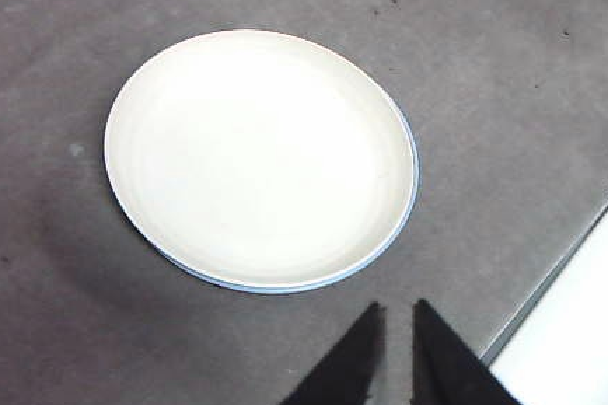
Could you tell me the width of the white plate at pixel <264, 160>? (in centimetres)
From the image, the width of the white plate at pixel <264, 160> is estimated at 21.8 centimetres.
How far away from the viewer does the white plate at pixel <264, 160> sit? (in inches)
The camera sees the white plate at pixel <264, 160> at a depth of 17.9 inches.
